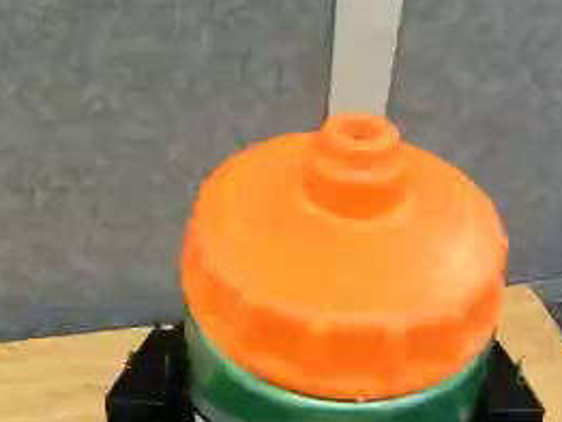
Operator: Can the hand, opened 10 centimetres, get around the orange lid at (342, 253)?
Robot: Yes
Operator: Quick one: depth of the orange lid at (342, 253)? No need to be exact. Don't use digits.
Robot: Nine centimetres
